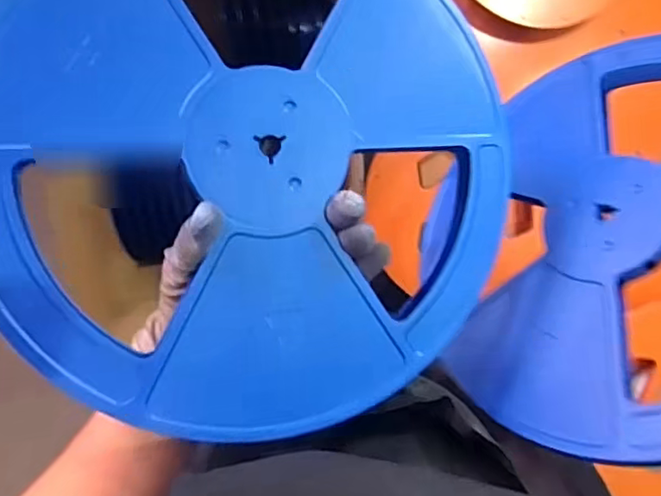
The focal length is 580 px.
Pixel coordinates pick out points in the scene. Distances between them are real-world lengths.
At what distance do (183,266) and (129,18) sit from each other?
146 millimetres

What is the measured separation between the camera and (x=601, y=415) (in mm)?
358

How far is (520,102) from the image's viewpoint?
50.6 cm

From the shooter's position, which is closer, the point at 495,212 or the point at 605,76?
the point at 495,212

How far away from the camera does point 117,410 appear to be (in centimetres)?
32.5

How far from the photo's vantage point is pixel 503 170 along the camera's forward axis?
0.39 metres

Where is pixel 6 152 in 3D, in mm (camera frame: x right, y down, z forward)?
(-167, -52, 310)

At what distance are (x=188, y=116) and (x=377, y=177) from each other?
41.9 centimetres

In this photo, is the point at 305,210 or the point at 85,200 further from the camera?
the point at 85,200

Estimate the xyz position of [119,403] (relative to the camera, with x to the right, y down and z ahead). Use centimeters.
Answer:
(-10.7, 7.6, 32.5)

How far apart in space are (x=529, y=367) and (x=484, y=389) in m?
0.04

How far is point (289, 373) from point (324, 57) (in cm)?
19.3

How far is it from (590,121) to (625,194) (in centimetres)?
8.0

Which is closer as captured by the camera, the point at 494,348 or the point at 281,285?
the point at 281,285

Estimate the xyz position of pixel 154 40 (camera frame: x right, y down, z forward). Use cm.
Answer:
(-10.3, -12.3, 33.3)

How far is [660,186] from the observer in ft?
1.30

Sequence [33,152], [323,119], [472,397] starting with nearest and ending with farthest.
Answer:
[33,152] → [323,119] → [472,397]

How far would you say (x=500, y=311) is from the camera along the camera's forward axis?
0.44 m

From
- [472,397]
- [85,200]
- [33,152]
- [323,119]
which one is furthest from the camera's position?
[85,200]

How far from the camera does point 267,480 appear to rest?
27.9 centimetres

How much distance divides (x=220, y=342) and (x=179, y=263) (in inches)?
1.99

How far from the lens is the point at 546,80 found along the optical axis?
0.50m

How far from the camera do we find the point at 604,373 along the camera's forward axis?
367 mm
